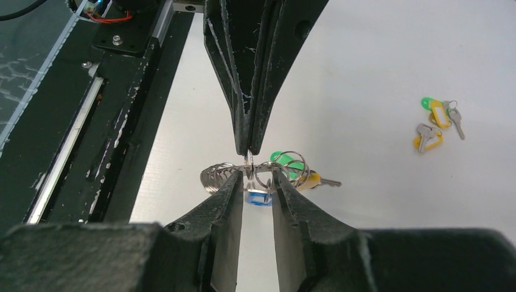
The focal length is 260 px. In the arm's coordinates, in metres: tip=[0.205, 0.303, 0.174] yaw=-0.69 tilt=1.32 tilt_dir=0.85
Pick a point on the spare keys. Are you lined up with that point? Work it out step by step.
Spare keys: pixel (438, 115)
Going straight down, the gripper lands at: (242, 221)
Offset right in the image ≈ 0.297 m
Offset up in the image ≈ 0.158 m
Image right, in the arm's axes = (cos(yaw), sin(yaw)) = (cos(-0.69), sin(-0.69)) = (0.771, -0.637)
Image up, in the arm's axes = (-sin(yaw), cos(yaw)) = (0.637, 0.771)
Move = offset right * image right + offset up * image up = 0.297 * (0.771, -0.637) + 0.158 * (0.637, 0.771) = (0.330, -0.067) m
New position = tip + move = (0.205, 0.303) + (0.330, -0.067) = (0.535, 0.236) m
Length of the move = sqrt(0.330^2 + (-0.067)^2) = 0.337 m
Lined up (within 0.02 m)? 0.337 >= 0.02, so no
